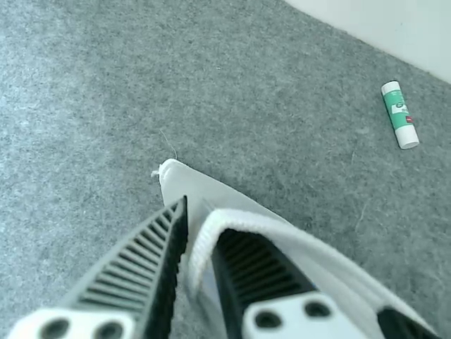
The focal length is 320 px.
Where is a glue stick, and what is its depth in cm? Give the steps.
Position in the image: (399, 114)
Edges: (388, 82), (410, 147)
Apparent size = √((410 - 388)² + (147 - 82)²) = 69 px
Physical size ≈ 9.3 cm
Distance = focal length × physical size / apparent size = 320 × 9.3 / 69 = 43.1 cm
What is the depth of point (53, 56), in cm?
37.1
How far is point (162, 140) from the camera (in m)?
0.349
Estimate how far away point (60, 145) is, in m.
0.329
